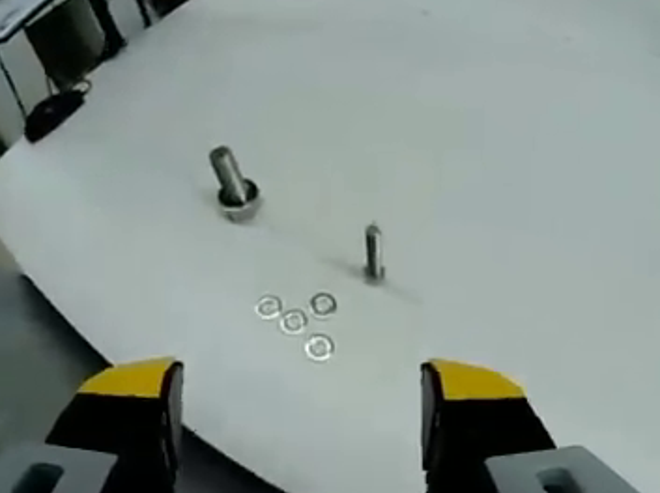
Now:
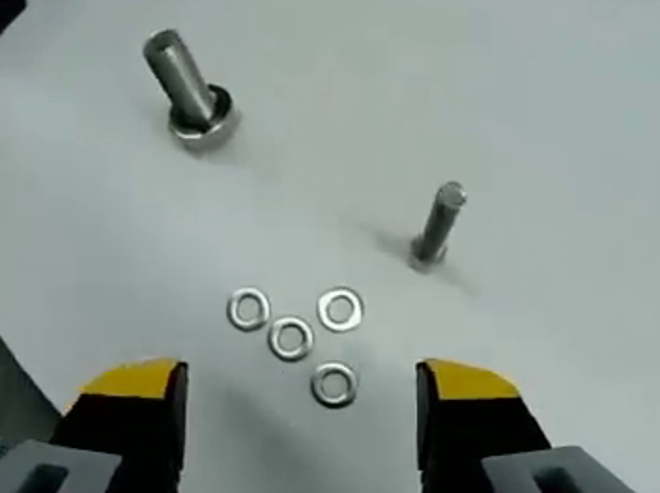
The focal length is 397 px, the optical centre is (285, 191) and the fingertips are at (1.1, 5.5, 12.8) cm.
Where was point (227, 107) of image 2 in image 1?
[255, 193]
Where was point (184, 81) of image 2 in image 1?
[232, 177]
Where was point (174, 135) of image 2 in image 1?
[220, 208]
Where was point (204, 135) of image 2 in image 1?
[241, 209]
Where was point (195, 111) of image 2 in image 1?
[237, 194]
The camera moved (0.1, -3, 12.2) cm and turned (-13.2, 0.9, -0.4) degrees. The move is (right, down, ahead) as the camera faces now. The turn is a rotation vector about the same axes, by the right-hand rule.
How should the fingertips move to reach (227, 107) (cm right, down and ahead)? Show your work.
Same point in image 1: (255, 193)
Lens distortion: too large to triangulate
Estimated depth ≈ 19.9 cm
Right of the camera = (x − centre x) × depth / focal length = (227 − 285) × 19.9 / 397 = -2.9 cm
Down from the camera = (y − centre y) × depth / focal length = (107 − 191) × 19.9 / 397 = -4.2 cm
From the fingertips = (right, down, depth) − fingertips = (-2.9, -4.2, 19.9) − (1.1, 5.5, 12.8) = (-4.0, -9.7, 7.1) cm
Is that point where the fingertips would close? no
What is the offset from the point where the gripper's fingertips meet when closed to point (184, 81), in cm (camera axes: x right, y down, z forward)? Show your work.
Same point in image 1: (232, 177)
Lens distortion: too large to triangulate
Estimated depth ≈ 17.2 cm
Right of the camera ≈ -4.6 cm
Down from the camera ≈ -5.1 cm
From the fingertips = (right, down, depth) − fingertips = (-4.6, -5.1, 17.2) − (1.1, 5.5, 12.8) = (-5.7, -10.6, 4.4) cm
Is that point where the fingertips would close? no
